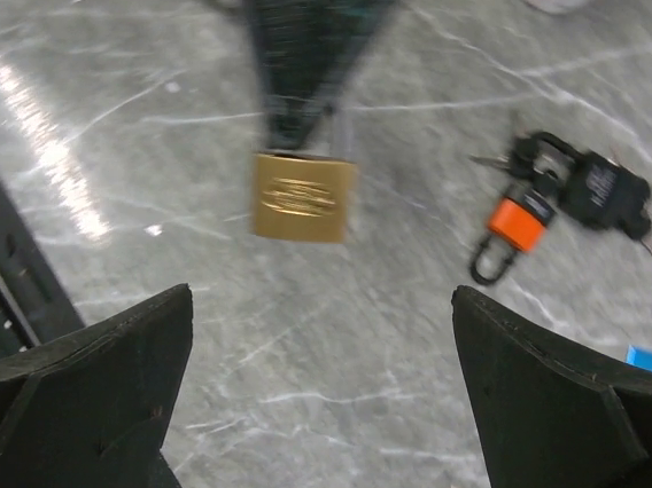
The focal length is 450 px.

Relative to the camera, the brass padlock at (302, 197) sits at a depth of 16.3 cm.
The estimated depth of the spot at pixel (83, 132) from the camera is 32.4 cm.
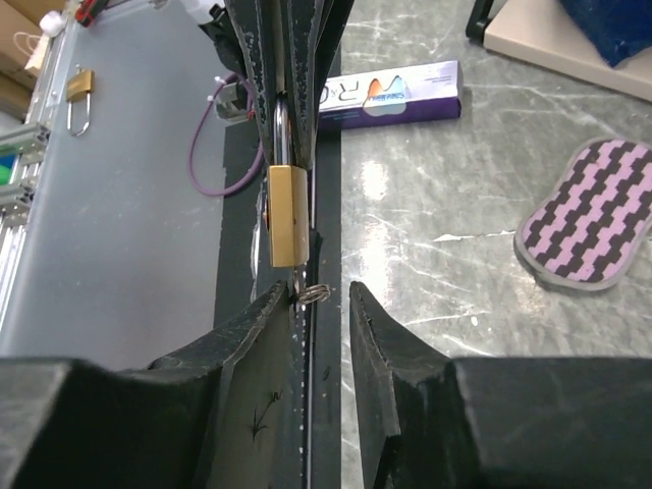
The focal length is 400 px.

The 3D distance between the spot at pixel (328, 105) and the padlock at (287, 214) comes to 37.8 cm.
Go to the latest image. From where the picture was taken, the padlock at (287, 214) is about 12.2 cm away.
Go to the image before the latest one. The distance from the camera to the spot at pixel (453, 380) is 36.7 cm.
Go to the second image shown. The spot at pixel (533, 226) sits 37.1 cm from the camera.
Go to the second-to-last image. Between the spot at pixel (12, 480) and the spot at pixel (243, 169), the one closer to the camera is the spot at pixel (12, 480).
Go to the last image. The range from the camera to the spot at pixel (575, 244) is 34.9 cm.
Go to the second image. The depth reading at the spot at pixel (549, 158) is 40.2 cm.
